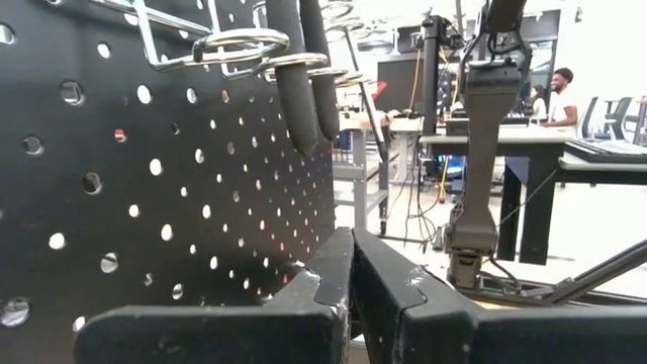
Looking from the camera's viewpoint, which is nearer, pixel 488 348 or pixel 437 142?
pixel 488 348

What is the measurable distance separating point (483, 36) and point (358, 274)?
50.2 cm

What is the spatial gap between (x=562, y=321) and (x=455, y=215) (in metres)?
0.580

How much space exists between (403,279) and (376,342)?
22 mm

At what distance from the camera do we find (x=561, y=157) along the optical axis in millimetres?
1053

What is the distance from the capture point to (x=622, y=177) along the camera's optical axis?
989 millimetres

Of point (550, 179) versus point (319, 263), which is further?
point (550, 179)

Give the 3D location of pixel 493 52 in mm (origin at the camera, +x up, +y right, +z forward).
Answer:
(188, 238, 459)

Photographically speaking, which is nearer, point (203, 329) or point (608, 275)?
point (203, 329)

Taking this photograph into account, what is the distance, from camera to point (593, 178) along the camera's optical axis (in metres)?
1.013

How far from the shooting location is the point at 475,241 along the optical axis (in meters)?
0.560

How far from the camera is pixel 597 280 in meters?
0.541

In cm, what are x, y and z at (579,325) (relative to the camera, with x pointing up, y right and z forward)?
(-1.5, 2.7, 3.5)

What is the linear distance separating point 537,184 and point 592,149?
0.215m

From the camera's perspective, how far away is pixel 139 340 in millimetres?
35

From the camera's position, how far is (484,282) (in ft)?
2.116

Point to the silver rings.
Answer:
[238, 42]

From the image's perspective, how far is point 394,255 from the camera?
0.267ft
